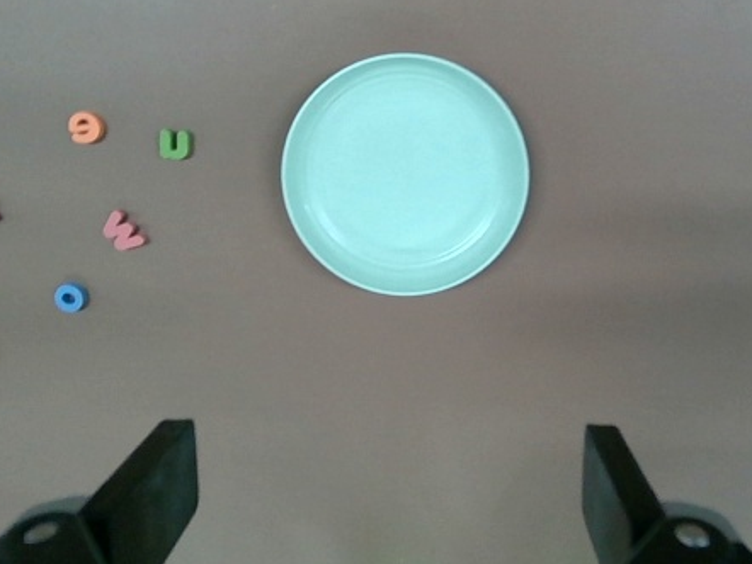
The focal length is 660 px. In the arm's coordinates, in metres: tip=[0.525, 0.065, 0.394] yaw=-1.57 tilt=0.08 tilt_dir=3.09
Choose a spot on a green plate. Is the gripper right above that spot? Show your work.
Green plate: at (404, 174)
Going straight down, the gripper lands at: (424, 179)
Offset right in the picture ≈ -0.017 m
Offset up in the picture ≈ 0.005 m
Picture right, in the arm's axes = (cos(yaw), sin(yaw)) = (cos(-1.57), sin(-1.57)) = (0.001, -1.000)
Picture up, in the arm's axes = (-sin(yaw), cos(yaw)) = (1.000, 0.001)
Move = offset right · picture right + offset up · picture up = -0.017 · (0.001, -1.000) + 0.005 · (1.000, 0.001) = (0.005, 0.017) m
Goal = tip + move = (0.525, 0.065) + (0.005, 0.017) = (0.530, 0.082) m
Length of the move = √(0.005² + 0.017²) = 0.018 m
Lined up (within 0.02 m)? 0.018 < 0.02, so yes
